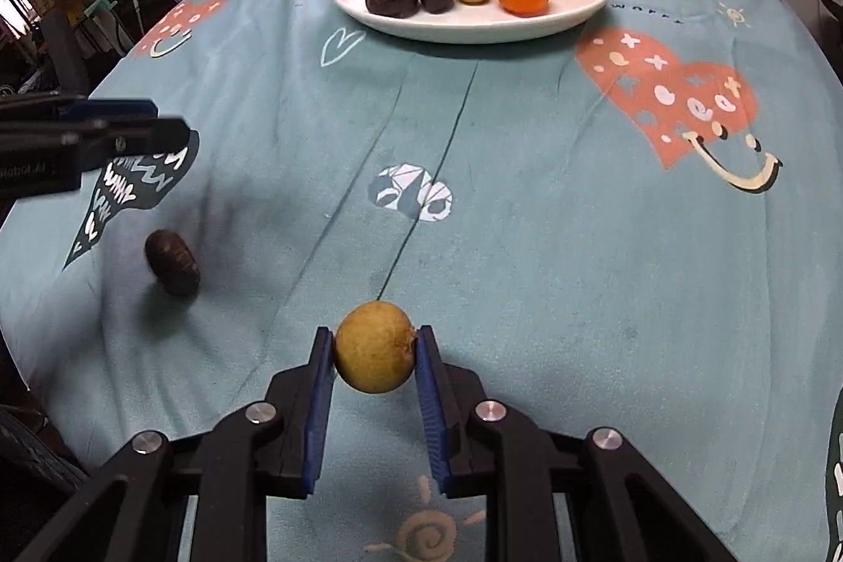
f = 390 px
(1) In a depth visualization where nearer surfaces are drawn brighter, which would appear brighter, the small yellow-brown round fruit at (376, 334) or the dark fruit at (173, 265)? Answer in JSON.
Solution: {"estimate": "the small yellow-brown round fruit"}
(2) If every pixel's x is replaced by image width minus x, does the small yellow-brown round fruit at (376, 334) then sit to the right or left of the dark fruit at (173, 265)? Answer in JSON.
Solution: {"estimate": "left"}
(3) Suppose the small yellow-brown round fruit at (376, 334) were placed in the dark fruit at (173, 265)'s spot. Would it appear smaller in the camera image than it does now? Answer in JSON.
Solution: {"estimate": "yes"}
(4) To get the dark fruit at (173, 265) out of the picture by the longest sideways route, do I slide it left or right? Answer in JSON.
Solution: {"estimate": "right"}
